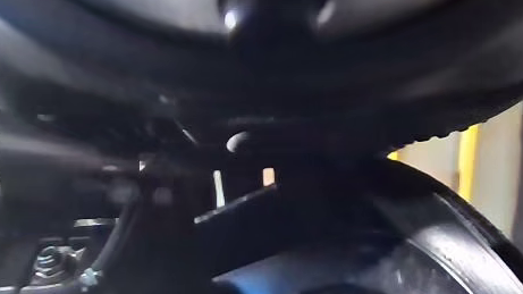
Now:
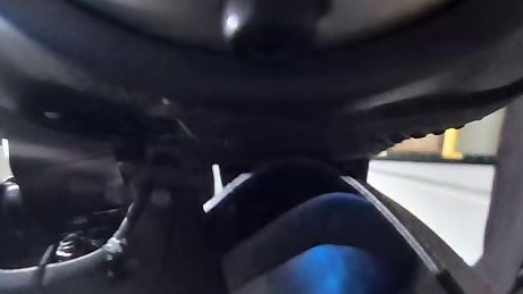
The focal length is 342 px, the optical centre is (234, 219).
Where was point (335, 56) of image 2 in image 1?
on the gripper
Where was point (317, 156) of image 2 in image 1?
on the gripper
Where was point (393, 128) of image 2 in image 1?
on the gripper
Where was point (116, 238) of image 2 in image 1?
moved
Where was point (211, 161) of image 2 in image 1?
on the gripper
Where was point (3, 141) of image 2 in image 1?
on the gripper
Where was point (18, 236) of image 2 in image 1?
on the gripper
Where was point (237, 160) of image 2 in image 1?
on the gripper
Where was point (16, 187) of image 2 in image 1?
on the gripper
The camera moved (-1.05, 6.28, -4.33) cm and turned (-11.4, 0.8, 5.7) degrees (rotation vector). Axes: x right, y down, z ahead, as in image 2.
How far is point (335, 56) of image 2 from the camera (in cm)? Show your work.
In image 1: it moves with the camera, so can't triangulate
Depth by eye ≈ 5.9 cm
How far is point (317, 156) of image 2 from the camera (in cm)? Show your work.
In image 1: it moves with the camera, so can't triangulate
Depth by eye ≈ 8.3 cm
